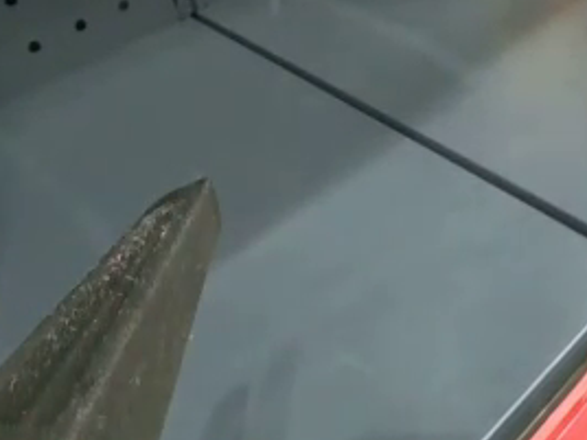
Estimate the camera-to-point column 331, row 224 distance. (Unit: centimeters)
28.7

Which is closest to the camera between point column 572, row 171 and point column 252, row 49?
point column 572, row 171

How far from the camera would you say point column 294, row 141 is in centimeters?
32.8

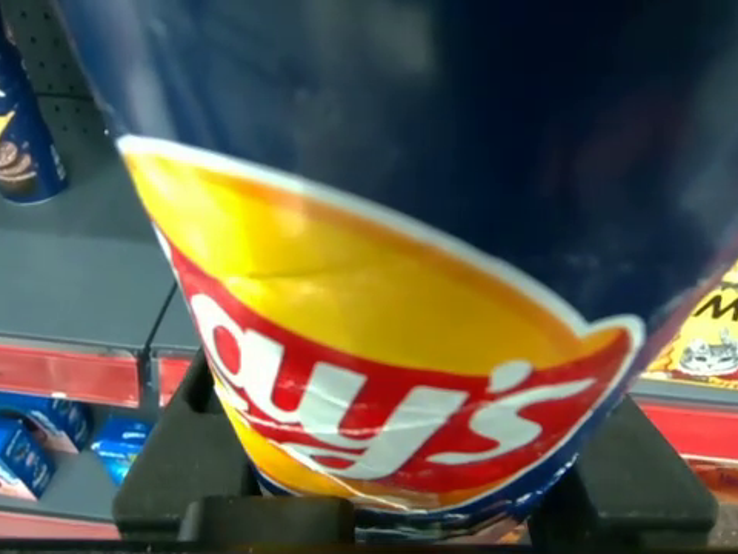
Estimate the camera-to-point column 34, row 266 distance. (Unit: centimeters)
42.9

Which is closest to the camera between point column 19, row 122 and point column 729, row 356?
point column 729, row 356

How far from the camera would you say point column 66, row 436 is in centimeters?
67.0

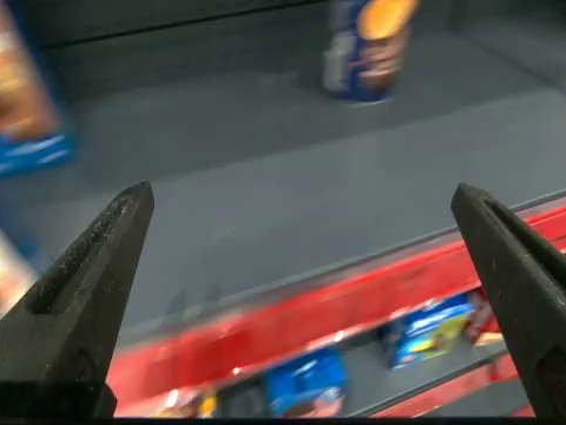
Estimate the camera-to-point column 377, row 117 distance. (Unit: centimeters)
31.2

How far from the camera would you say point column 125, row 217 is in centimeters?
10.3

